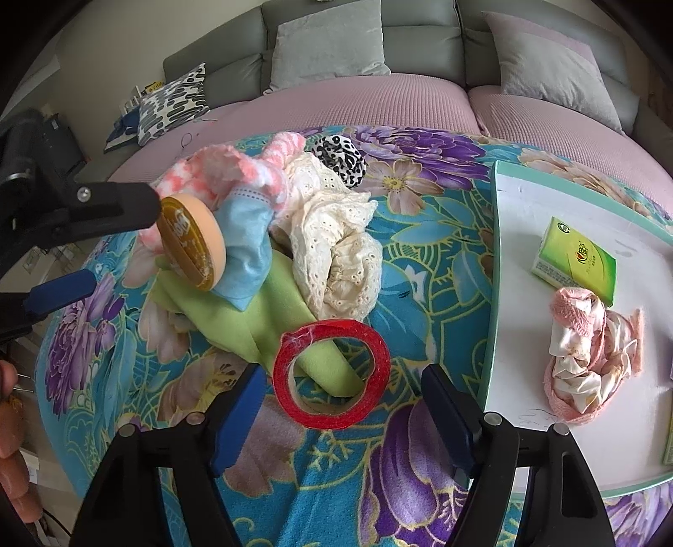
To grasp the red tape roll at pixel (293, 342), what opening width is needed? 6 centimetres.
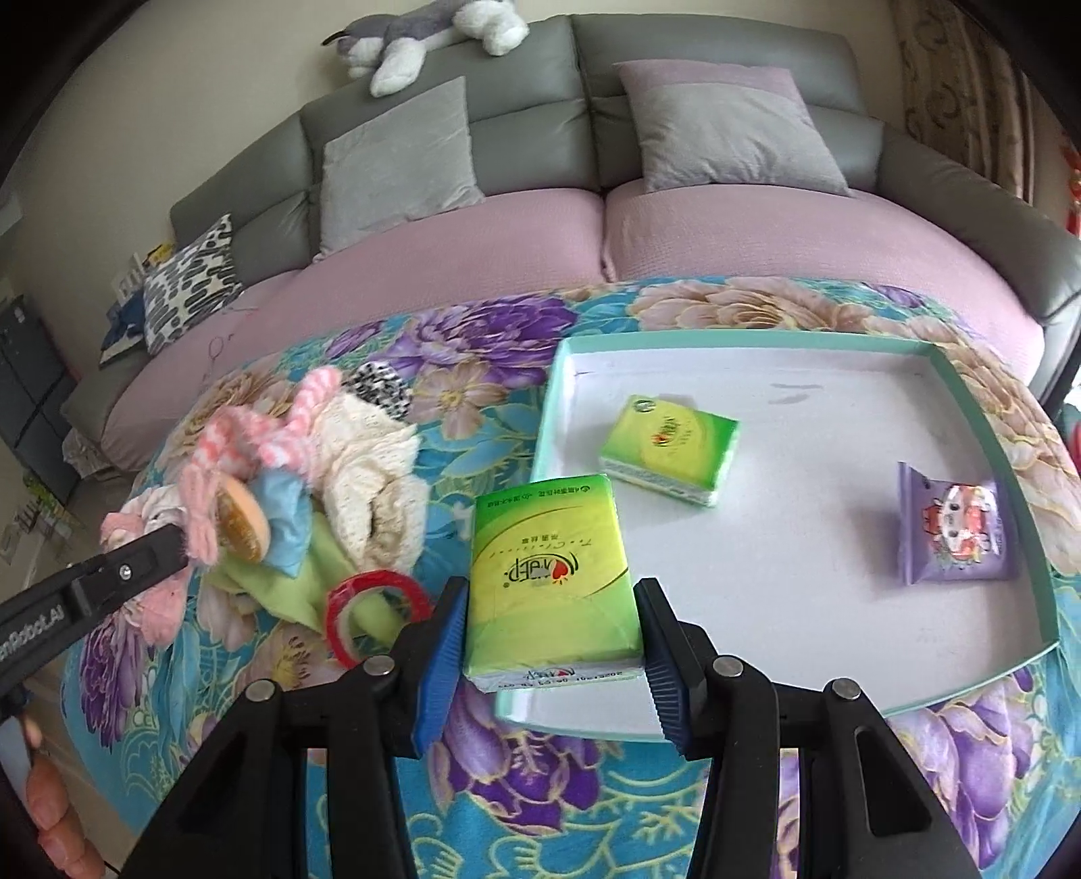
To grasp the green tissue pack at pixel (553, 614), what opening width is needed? 4 centimetres.
